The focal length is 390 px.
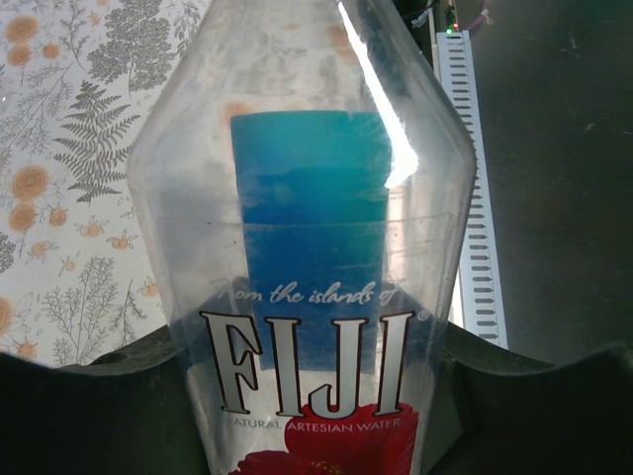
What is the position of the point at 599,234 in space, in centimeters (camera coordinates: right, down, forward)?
(29.9, -0.4, 39.8)

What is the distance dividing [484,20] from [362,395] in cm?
54.4

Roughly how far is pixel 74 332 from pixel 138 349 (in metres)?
0.364

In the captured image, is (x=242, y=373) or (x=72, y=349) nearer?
(x=242, y=373)

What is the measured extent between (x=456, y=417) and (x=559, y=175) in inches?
17.30

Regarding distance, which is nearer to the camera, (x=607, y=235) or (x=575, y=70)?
(x=607, y=235)

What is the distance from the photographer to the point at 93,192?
421 millimetres

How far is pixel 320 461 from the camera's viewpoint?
72mm

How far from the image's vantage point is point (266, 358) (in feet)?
0.210

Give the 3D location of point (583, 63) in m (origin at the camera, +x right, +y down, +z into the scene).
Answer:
(0.320, -0.207, 0.454)

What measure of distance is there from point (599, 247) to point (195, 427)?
44.7cm

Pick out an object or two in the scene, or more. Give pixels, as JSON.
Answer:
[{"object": "slotted white strip", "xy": [477, 200]}, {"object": "clear bottle", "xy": [307, 198]}]

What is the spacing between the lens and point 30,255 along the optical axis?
40.3 centimetres

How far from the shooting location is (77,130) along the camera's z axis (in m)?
0.443

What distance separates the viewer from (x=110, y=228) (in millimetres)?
410

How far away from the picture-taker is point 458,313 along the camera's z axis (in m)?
0.380

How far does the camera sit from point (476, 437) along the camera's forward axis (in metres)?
0.060

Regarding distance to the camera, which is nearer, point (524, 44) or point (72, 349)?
point (72, 349)
